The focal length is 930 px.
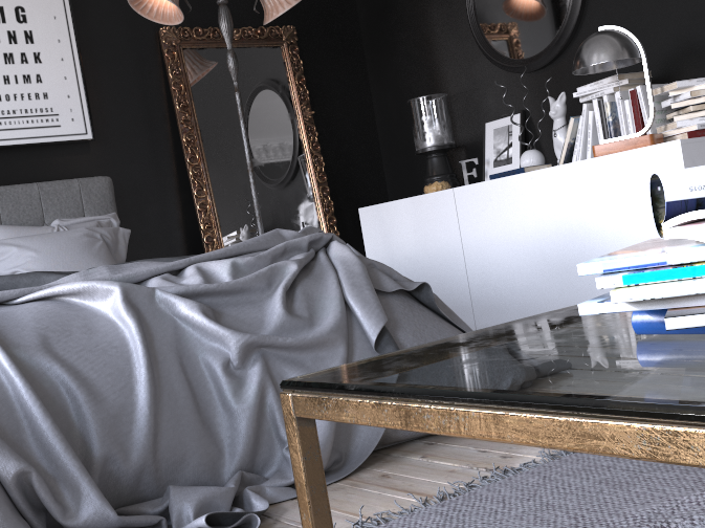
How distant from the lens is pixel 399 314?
124 inches

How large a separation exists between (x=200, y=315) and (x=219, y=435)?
358 mm

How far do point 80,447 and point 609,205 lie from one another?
8.93 feet

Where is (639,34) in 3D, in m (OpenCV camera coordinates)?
(1.47, -1.18, 4.77)

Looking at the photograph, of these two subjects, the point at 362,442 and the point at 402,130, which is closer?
the point at 362,442

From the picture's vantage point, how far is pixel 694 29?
4.51 m

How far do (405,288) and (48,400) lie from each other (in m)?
1.30

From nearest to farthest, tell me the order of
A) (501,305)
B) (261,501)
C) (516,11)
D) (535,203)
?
(261,501)
(535,203)
(501,305)
(516,11)

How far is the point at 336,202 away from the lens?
6.44 metres

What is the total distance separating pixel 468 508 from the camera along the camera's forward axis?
2.24m

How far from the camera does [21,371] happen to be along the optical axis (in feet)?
8.21

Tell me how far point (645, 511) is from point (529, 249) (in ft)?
9.19

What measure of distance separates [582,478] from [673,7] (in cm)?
305

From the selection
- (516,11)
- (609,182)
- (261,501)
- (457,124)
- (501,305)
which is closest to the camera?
(261,501)

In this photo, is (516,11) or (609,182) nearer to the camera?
(609,182)

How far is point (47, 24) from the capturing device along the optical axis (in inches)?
211

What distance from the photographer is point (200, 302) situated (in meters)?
2.93

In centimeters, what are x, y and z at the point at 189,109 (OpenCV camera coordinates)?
(-102, -96, 578)

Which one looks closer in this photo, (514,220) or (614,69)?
(614,69)

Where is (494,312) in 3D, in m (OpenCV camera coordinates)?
(0.77, 0.26, 5.00)

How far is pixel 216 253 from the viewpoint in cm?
325

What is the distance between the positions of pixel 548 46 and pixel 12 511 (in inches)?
158

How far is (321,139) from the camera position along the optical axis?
6408mm
